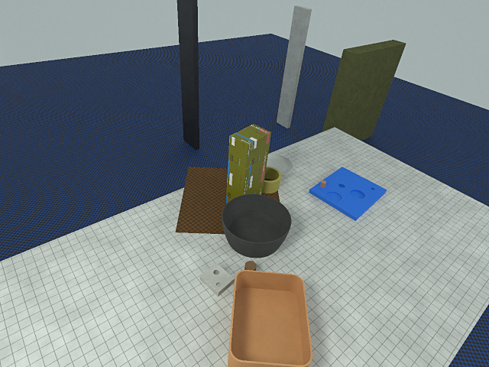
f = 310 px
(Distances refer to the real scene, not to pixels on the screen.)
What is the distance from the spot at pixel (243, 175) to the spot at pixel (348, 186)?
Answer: approximately 16.8 in
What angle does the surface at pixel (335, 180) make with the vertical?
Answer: approximately 89 degrees
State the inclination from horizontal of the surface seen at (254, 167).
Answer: approximately 90 degrees
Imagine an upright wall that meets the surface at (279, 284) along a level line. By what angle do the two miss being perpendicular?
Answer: approximately 90 degrees
